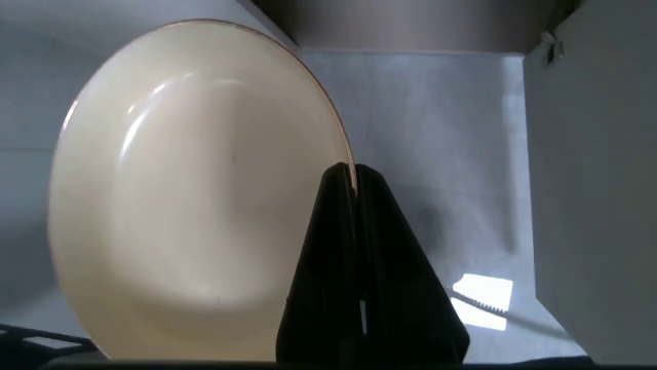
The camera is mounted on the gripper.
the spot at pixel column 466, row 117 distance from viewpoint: 0.680 m
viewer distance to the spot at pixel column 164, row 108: 0.166 m
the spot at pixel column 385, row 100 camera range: 0.718 m
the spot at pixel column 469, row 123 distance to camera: 0.679 m
